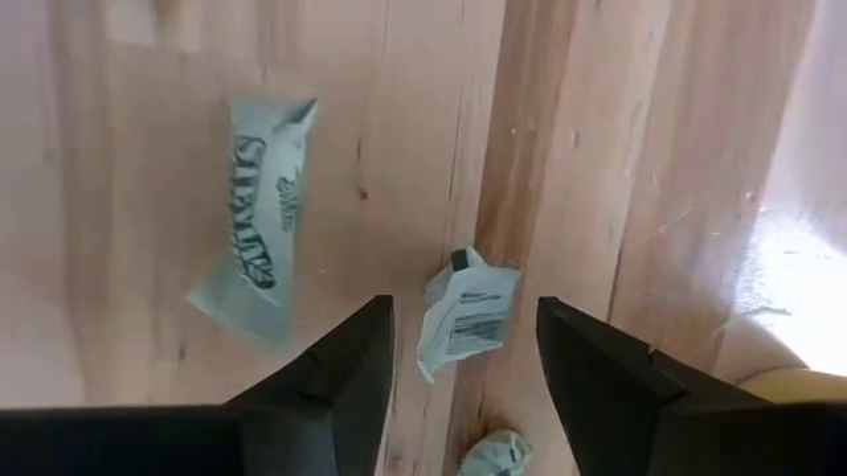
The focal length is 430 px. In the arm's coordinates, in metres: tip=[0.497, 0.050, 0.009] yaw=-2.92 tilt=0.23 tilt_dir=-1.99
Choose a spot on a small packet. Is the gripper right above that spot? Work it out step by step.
Small packet: pixel (465, 308)
Where the gripper would land: (473, 312)
Offset right in the image: about -0.002 m
Offset up in the image: about 0.003 m
Image right, in the arm's axes = (cos(yaw), sin(yaw)) = (cos(-2.92), sin(-2.92)) = (-0.976, -0.220)
Image up, in the arm's axes = (-sin(yaw), cos(yaw)) = (0.220, -0.976)
Move = offset right * image right + offset up * image up = -0.002 * (-0.976, -0.220) + 0.003 * (0.220, -0.976) = (0.003, -0.002) m
Target = tip + move = (0.497, 0.050) + (0.003, -0.002) = (0.500, 0.048) m
Distance to move = sqrt(0.003^2 + (-0.002)^2) = 0.004 m
Lined up (within 0.02 m)? 0.004 < 0.02, so yes
